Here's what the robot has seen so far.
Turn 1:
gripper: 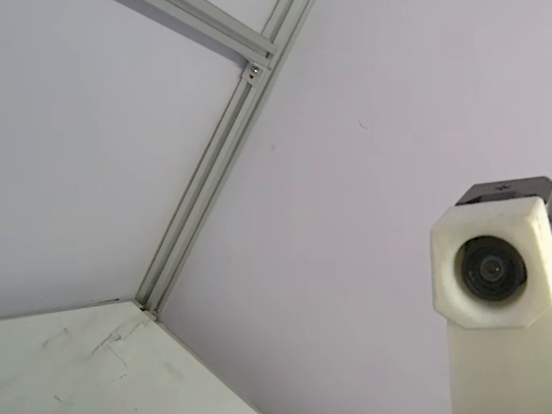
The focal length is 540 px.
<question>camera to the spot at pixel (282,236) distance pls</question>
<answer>81.3 cm</answer>
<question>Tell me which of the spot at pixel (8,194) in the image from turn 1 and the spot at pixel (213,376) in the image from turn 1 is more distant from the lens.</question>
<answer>the spot at pixel (213,376) in the image from turn 1</answer>
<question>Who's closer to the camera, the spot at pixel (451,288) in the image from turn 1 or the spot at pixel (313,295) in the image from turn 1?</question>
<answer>the spot at pixel (451,288) in the image from turn 1</answer>
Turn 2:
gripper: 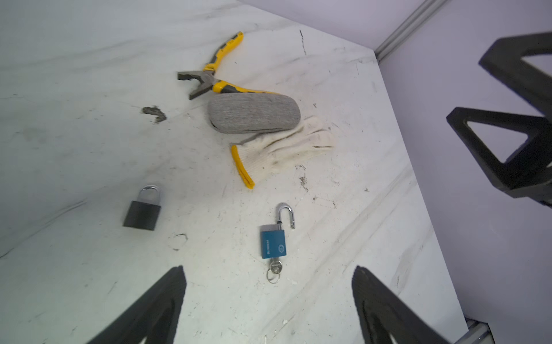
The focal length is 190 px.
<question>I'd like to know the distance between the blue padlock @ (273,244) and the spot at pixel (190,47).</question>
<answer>33.2 cm</answer>
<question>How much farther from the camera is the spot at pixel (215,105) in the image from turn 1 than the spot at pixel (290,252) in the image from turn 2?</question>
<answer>51.5 cm</answer>
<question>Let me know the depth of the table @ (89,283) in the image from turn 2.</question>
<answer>20.1 cm</answer>
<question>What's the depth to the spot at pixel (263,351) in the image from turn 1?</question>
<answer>82.8 cm</answer>
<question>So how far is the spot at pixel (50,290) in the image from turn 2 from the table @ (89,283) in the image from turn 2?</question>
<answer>2.9 cm</answer>
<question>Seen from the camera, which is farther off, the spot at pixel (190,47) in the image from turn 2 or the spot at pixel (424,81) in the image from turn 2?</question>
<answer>the spot at pixel (424,81) in the image from turn 2</answer>
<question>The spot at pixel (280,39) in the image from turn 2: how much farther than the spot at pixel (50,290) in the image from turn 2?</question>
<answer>24.6 cm</answer>
